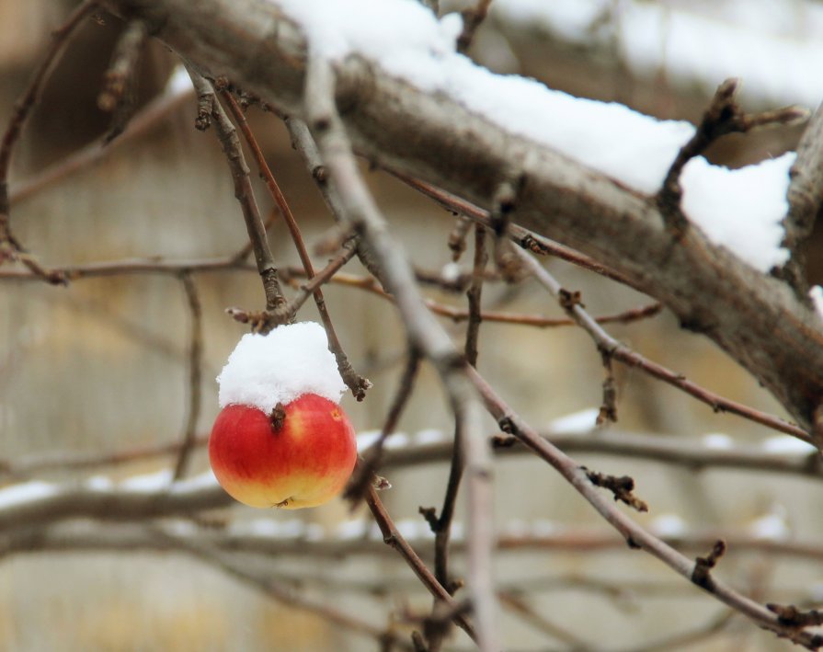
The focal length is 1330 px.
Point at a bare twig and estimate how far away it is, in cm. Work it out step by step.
Pixel: (306, 261)
Opposite edges: (226, 90), (361, 399)
Size in the image = √((361 - 226)² + (399 - 90)²) = 337 px
Physical size ≈ 13.8 cm
Depth = focal length × physical size / size in the image = 1330 × 13.8 / 337 = 54.5 cm
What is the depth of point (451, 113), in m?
0.44
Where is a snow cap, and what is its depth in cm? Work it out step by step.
Pixel: (280, 368)
Opposite edges: (217, 382), (334, 357)
Size in the image = √((334 - 217)² + (382 - 357)²) = 120 px
Physical size ≈ 4.8 cm
Depth = focal length × physical size / size in the image = 1330 × 4.8 / 120 = 53.2 cm
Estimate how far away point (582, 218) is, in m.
0.45
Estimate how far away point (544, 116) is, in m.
0.46
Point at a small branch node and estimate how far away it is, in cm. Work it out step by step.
Pixel: (617, 487)
Opposite edges: (581, 466), (647, 507)
Size in the image = √((647 - 581)² + (507 - 466)²) = 78 px
Physical size ≈ 2.9 cm
Depth = focal length × physical size / size in the image = 1330 × 2.9 / 78 = 49.4 cm
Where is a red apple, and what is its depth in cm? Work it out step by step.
Pixel: (284, 452)
Opposite edges: (209, 458), (356, 449)
Size in the image = √((356 - 209)² + (458 - 449)²) = 147 px
Physical size ≈ 5.9 cm
Depth = focal length × physical size / size in the image = 1330 × 5.9 / 147 = 53.4 cm
